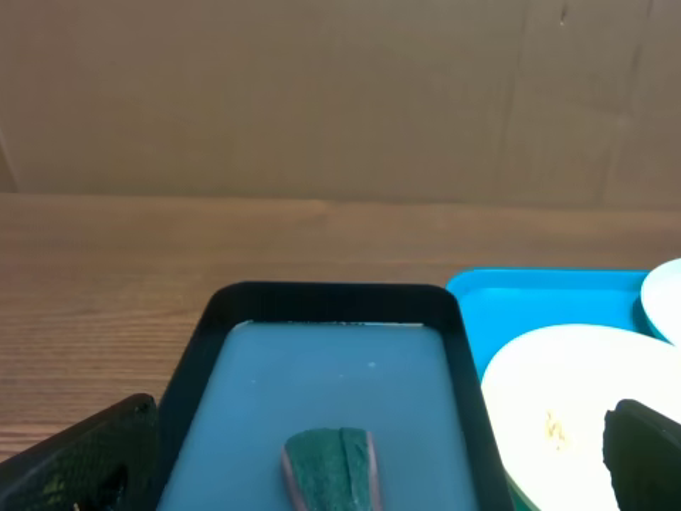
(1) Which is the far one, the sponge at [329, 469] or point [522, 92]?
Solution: point [522, 92]
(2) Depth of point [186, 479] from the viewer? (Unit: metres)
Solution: 0.266
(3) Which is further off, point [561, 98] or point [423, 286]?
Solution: point [561, 98]
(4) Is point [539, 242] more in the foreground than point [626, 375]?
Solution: No
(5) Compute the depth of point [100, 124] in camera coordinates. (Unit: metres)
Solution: 0.612
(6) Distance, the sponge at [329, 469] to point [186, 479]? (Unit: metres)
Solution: 0.086
